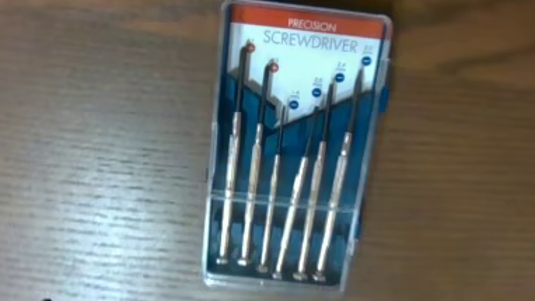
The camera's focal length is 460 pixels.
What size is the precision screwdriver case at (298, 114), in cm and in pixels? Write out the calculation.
Real size ≈ 13.5 cm
Opposite edges: (282, 290), (309, 7)
Size in pixels = sqrt((309 - 282)^2 + (290 - 7)^2) = 284 px
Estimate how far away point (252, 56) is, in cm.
19.9
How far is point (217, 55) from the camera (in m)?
0.20
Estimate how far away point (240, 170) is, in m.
0.21
